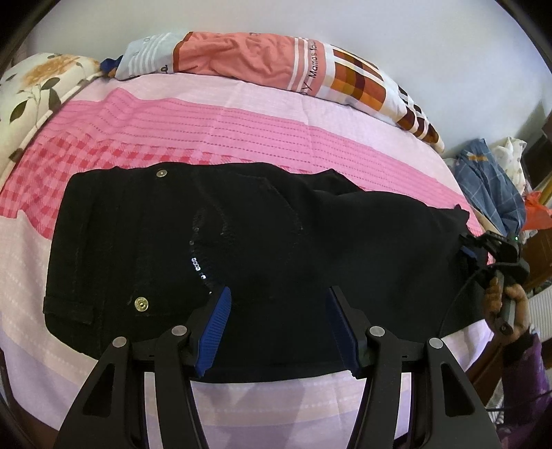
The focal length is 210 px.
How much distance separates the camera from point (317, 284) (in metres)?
0.176

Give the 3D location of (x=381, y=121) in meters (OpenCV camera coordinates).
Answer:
(0.309, -0.328, 0.506)

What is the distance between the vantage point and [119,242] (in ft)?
0.444

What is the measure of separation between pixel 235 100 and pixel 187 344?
0.397 m

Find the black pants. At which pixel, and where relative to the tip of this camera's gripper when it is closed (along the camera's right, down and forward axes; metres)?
[242,242], offset (-0.027, -0.027, 0.038)

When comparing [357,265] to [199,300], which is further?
[357,265]

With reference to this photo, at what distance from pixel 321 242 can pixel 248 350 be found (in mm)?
113

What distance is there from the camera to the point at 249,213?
17.9cm

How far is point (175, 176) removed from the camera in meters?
0.170

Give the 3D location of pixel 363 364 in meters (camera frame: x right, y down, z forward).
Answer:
(0.031, 0.047, 0.060)

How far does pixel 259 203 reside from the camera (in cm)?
18.7

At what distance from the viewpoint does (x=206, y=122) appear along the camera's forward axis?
0.926ft

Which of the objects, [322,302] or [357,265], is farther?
[357,265]

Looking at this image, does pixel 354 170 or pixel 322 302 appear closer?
pixel 322 302

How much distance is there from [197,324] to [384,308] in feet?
0.603

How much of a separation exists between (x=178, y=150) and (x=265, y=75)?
30.5 cm

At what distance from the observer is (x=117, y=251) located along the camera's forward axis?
0.133 metres

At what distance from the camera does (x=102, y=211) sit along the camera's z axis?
0.442 feet
